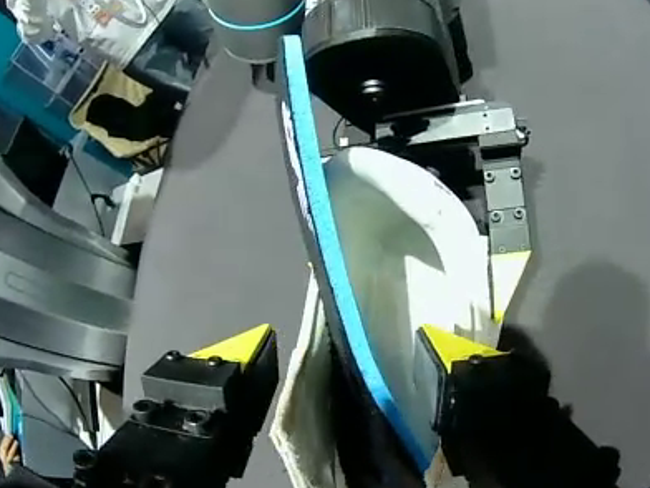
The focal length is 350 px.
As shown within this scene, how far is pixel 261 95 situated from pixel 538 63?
296 mm

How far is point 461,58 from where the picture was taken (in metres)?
0.254

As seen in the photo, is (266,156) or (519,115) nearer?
(519,115)

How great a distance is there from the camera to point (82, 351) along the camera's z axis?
0.575 meters

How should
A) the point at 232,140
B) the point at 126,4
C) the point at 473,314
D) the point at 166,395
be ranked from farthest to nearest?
the point at 126,4 → the point at 232,140 → the point at 473,314 → the point at 166,395

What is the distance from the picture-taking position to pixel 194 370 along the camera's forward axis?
3.20 inches

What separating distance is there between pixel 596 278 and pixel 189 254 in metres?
0.353

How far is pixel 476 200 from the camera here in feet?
0.704

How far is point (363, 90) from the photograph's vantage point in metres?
0.143

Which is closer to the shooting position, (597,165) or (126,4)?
(597,165)

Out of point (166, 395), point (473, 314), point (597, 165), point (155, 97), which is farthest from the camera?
point (155, 97)

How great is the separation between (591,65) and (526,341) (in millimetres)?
215

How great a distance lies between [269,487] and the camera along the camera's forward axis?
0.737 feet

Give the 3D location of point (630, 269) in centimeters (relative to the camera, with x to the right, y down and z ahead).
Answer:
(17.9, 2.2, 15.0)

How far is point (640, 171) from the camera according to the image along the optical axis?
15.7cm

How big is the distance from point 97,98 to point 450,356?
2.100 meters

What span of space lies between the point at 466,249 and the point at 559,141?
13.7cm

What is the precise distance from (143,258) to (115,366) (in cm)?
43.9

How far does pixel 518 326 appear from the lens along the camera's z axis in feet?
0.592

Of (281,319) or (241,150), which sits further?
(241,150)

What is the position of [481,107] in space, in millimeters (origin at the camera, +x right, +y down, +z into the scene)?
(78, -67, 153)

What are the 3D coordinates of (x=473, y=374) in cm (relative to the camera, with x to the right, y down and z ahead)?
(3.6, 3.4, 7.8)

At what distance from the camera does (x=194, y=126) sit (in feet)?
1.417
